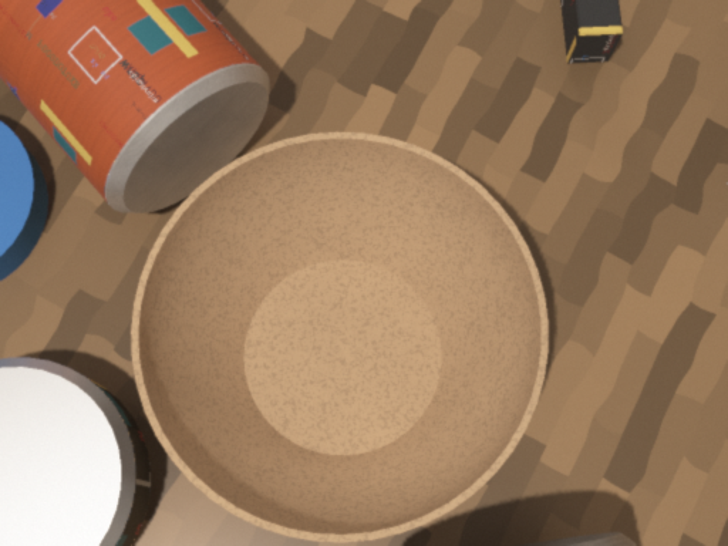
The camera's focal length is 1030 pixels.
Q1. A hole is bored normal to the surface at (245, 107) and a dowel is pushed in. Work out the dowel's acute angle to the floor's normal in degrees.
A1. 90 deg.

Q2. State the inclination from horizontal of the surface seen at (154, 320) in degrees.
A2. 73 deg.

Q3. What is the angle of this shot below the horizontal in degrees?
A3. 76 deg.

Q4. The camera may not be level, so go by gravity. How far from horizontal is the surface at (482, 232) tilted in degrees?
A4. 69 deg.

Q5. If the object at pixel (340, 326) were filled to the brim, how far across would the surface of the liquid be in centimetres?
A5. 12.9 centimetres.

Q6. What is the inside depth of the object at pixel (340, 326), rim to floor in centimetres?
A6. 5.4 centimetres.

